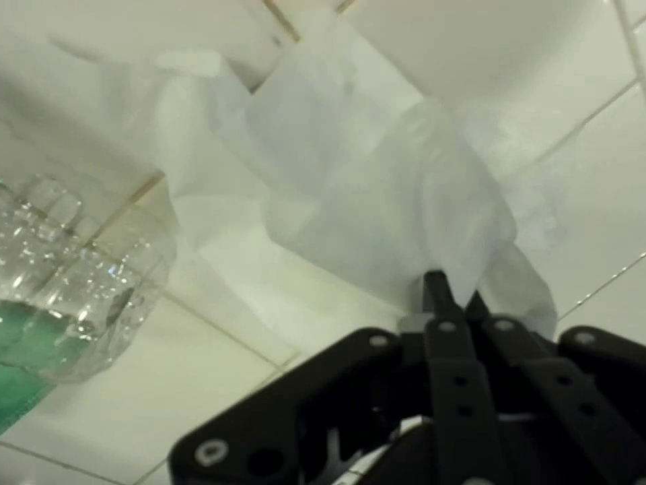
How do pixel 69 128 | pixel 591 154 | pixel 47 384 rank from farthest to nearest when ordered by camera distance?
pixel 591 154 → pixel 47 384 → pixel 69 128

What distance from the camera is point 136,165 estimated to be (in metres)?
0.187

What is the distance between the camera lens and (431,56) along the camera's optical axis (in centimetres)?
18.9

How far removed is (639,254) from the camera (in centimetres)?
27.6

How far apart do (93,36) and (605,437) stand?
17.5cm

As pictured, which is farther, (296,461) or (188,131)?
(188,131)

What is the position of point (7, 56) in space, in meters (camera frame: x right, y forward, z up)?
(-0.097, 0.161, 0.057)

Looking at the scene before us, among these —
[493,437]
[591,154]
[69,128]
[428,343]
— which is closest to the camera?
[493,437]

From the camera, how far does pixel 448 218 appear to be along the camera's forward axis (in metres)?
0.166

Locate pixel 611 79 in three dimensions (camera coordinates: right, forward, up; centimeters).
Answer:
(12.8, 21.1, 7.3)

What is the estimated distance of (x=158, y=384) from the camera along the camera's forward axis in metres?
0.247

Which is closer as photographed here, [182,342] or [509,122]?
[509,122]

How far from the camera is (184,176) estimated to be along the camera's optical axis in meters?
0.185

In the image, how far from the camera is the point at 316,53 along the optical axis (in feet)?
0.586

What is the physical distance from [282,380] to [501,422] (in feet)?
0.148

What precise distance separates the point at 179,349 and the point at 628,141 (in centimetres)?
23.8

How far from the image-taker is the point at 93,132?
7.01 inches

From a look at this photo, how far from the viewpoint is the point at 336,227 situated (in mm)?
174

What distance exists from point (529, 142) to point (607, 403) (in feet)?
0.521

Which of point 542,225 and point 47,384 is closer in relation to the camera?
point 47,384

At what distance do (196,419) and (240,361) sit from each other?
0.147ft

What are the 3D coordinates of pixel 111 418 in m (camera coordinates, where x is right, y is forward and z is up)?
(-0.103, 0.251, -0.087)
